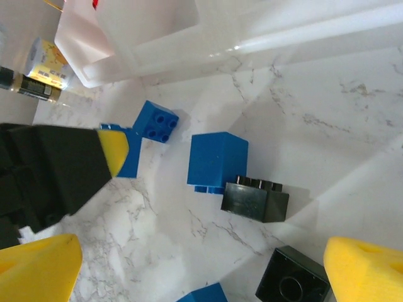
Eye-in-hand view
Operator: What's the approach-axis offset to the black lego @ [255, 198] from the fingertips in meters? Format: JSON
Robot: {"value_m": 0.052}
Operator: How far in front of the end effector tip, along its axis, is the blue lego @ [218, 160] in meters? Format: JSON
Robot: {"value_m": 0.082}
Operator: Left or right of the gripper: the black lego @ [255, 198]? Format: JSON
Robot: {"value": "right"}
